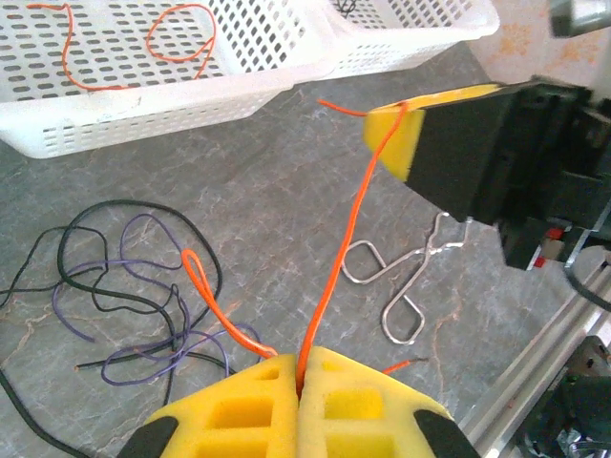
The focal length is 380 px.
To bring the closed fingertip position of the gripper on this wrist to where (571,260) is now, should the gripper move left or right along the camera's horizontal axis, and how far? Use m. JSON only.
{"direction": "right", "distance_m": 0.106}

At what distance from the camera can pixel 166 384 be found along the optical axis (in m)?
0.254

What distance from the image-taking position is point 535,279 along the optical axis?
45.7cm

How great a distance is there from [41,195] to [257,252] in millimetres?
162

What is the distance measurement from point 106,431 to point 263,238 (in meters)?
0.175

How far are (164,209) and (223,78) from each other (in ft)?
0.380

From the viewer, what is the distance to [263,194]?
0.340 metres

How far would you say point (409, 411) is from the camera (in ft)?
0.205

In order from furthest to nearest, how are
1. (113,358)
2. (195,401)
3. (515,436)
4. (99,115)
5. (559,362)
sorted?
(559,362)
(515,436)
(113,358)
(99,115)
(195,401)

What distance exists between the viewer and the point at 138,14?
345 millimetres

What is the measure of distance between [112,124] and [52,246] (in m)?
0.094

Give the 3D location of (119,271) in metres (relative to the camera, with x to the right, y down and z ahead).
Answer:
(-0.129, 0.030, 0.267)

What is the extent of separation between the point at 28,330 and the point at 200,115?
0.613ft

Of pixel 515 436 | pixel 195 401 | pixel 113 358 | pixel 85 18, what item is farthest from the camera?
pixel 515 436

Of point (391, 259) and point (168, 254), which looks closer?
point (168, 254)

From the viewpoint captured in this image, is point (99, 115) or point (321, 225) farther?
point (321, 225)

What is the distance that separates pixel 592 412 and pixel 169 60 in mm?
524

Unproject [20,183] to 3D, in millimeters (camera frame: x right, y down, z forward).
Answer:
(-196, -32, 260)

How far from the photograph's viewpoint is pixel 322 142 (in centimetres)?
39.2

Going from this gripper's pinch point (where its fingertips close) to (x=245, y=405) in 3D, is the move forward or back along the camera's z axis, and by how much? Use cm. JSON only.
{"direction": "back", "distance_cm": 2.2}

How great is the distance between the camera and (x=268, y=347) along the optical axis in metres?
0.288

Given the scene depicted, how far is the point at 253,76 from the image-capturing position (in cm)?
24.5

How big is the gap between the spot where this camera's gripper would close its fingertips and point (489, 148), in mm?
123

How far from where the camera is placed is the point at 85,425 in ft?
0.748

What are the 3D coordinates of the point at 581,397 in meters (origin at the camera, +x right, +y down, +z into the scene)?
(0.284, 0.169, 0.376)

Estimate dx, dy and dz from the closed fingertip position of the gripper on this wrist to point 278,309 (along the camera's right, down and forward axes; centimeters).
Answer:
(-2.0, 3.0, 21.3)
